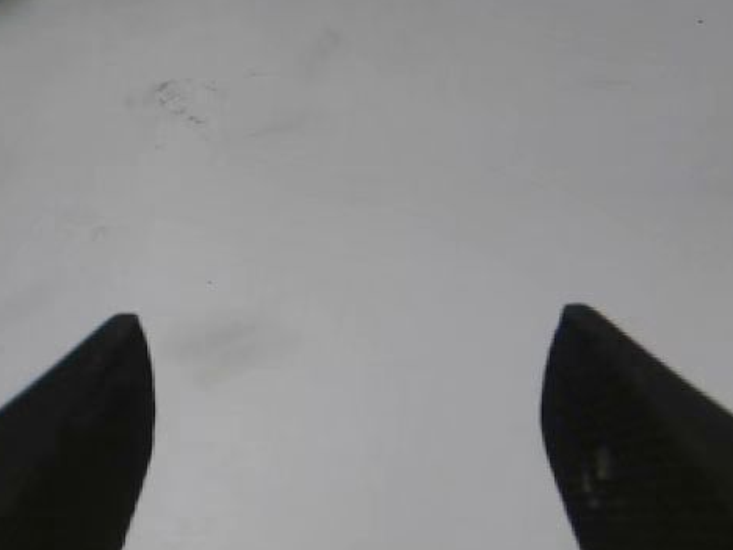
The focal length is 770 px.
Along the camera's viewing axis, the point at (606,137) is 44.0cm out.
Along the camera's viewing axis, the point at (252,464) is 34.8cm out.
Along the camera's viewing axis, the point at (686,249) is 39.5cm out.
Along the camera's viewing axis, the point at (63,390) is 9.3cm out.
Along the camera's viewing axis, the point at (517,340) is 37.3cm out.
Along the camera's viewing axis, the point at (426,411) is 35.6cm out.
